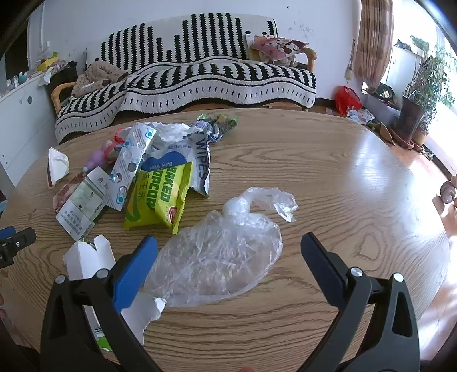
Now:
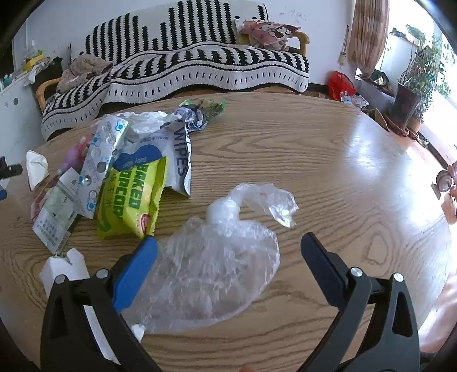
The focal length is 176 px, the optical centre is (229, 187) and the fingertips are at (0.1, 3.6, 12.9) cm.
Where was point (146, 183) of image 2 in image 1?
[174, 182]
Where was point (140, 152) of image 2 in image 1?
[166, 157]
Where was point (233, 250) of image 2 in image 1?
[245, 237]
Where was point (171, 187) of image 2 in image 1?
[193, 187]
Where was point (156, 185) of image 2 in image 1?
[182, 184]
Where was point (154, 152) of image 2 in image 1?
[179, 157]
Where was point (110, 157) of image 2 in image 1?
[140, 159]
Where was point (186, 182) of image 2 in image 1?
[205, 185]
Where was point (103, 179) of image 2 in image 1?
[133, 178]
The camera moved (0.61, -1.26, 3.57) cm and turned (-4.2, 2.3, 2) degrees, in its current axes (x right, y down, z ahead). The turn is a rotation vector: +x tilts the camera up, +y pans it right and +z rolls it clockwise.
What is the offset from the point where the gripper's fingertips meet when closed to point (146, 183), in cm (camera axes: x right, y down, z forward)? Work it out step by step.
In image 1: (174, 182)
Lens distortion: too large to triangulate
Estimated depth ≈ 13.6 cm
Right of the camera ≈ -7.0 cm
Down from the camera ≈ -0.4 cm
From the fingertips = (right, down, depth) - fingertips = (-7.0, -0.4, 13.6) - (0.1, 3.6, 12.9) = (-7.1, -4.0, 0.7) cm
Is that point where the fingertips would close? no
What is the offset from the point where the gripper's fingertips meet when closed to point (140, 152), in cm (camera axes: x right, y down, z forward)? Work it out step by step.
In image 1: (166, 157)
Lens distortion: too large to triangulate
Estimated depth ≈ 16.8 cm
Right of the camera ≈ -9.5 cm
Down from the camera ≈ -3.7 cm
From the fingertips = (right, down, depth) - fingertips = (-9.5, -3.7, 16.8) - (0.1, 3.6, 12.9) = (-9.6, -7.3, 3.9) cm
Is that point where the fingertips would close? no
